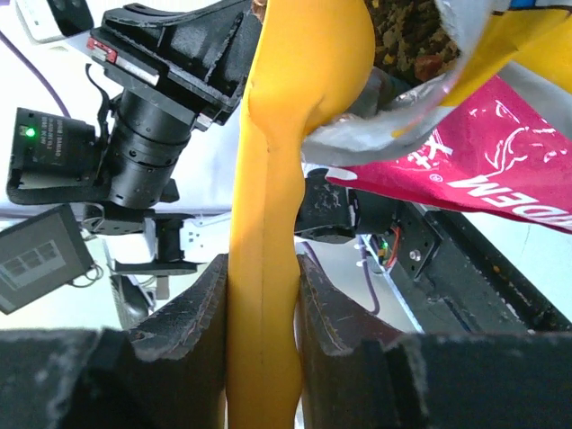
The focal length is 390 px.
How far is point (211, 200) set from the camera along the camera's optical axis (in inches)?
33.41

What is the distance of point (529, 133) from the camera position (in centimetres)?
18.7

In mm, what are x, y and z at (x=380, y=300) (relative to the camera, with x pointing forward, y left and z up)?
(571, -137, -126)

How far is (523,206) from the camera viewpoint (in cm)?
22.6

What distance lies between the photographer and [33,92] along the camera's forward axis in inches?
23.69

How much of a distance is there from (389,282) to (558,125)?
397 millimetres

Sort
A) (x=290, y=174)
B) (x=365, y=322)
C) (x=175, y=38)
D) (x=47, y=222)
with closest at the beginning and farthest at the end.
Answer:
(x=365, y=322) → (x=290, y=174) → (x=175, y=38) → (x=47, y=222)

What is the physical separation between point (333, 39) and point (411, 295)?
0.427 meters

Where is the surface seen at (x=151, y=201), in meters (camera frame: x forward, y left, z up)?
(0.333, 0.118, 0.011)

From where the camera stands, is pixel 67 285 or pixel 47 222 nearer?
pixel 47 222

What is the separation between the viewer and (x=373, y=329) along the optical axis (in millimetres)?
77

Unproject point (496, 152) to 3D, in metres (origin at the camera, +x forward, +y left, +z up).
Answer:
(0.199, -0.105, 0.031)

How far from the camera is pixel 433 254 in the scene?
0.468 meters

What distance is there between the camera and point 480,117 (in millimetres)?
193

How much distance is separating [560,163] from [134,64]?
24.7 centimetres

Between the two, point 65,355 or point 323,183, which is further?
point 323,183

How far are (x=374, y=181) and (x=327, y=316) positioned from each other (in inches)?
6.66

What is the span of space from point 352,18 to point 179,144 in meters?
0.193

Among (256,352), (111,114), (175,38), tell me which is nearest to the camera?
(256,352)

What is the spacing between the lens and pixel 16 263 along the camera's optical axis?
68.0cm

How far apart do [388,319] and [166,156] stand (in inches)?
15.71

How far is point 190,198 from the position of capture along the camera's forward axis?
827 millimetres

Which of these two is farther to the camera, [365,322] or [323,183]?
[323,183]
